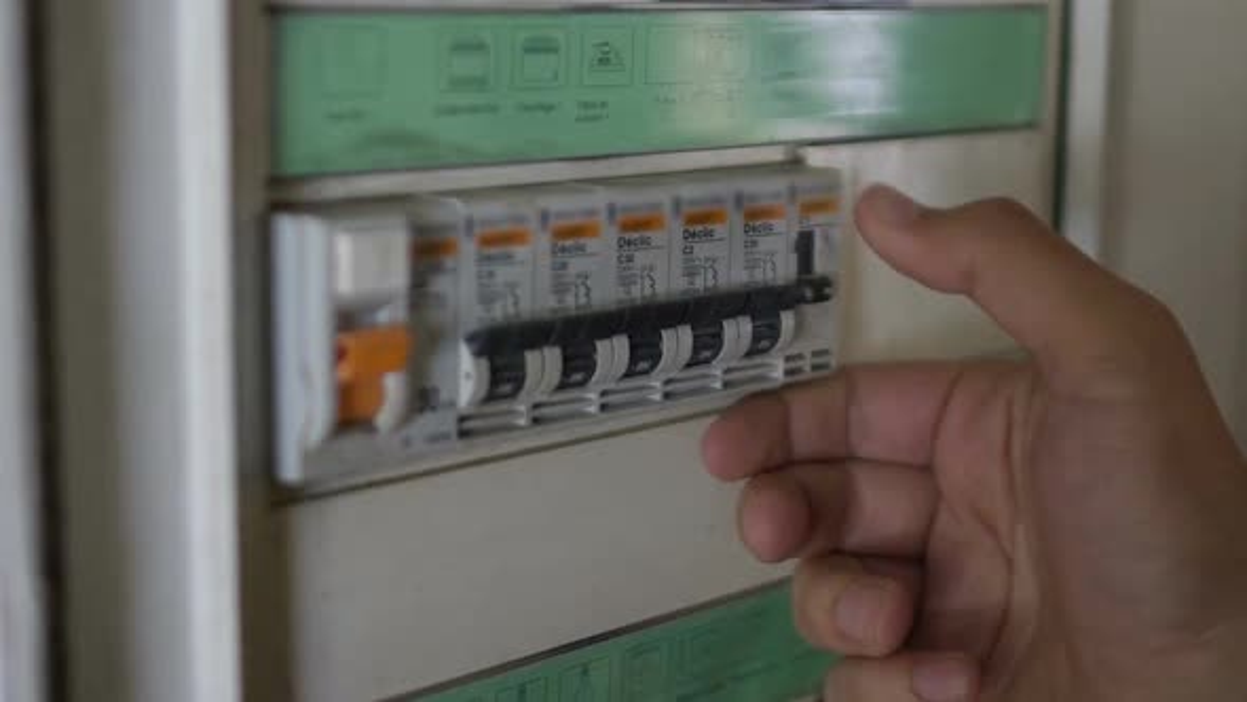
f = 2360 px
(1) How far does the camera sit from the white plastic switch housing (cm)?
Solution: 48.7 cm
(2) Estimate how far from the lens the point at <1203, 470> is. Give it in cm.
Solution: 49.4 cm
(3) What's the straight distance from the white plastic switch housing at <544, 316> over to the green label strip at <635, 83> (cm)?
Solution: 5.8 cm
